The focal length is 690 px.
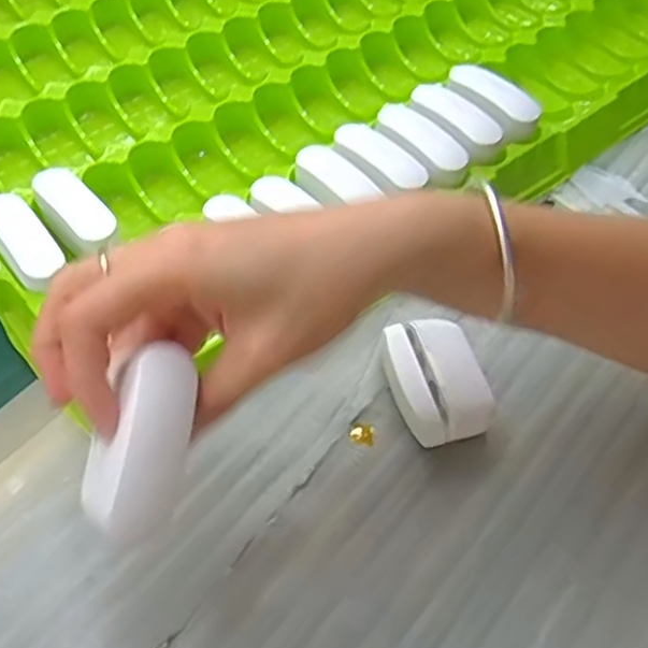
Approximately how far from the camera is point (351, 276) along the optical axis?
0.23 meters

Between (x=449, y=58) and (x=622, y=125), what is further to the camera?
(x=449, y=58)

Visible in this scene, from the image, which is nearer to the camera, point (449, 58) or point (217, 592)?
point (217, 592)

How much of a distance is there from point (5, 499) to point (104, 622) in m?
0.07

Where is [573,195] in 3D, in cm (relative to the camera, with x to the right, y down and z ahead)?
(15.4, -7.9, 44.5)

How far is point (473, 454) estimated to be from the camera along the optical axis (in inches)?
13.24

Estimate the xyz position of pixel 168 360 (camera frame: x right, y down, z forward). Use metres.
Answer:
(-0.052, 0.012, 0.225)

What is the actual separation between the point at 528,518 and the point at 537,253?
129 millimetres

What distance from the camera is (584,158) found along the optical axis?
457 mm

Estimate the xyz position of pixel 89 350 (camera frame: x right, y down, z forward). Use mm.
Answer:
(-74, 9, 213)

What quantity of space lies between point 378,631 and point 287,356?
0.13 m

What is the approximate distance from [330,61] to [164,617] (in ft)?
1.21

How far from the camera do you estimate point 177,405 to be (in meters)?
0.22

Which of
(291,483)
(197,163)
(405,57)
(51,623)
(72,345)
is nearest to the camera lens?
(72,345)

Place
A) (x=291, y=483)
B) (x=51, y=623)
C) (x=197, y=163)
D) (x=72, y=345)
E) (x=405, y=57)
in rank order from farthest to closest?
(x=405, y=57) > (x=197, y=163) > (x=291, y=483) > (x=51, y=623) > (x=72, y=345)

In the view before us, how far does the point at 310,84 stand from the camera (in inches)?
18.62

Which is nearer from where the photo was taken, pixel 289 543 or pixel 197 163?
pixel 289 543

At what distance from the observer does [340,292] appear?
235mm

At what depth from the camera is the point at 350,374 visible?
35.6cm

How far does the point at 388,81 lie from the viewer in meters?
0.49

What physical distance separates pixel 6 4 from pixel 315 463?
0.43 m

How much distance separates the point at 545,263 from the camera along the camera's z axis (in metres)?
0.27

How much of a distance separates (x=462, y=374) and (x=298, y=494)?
0.10m
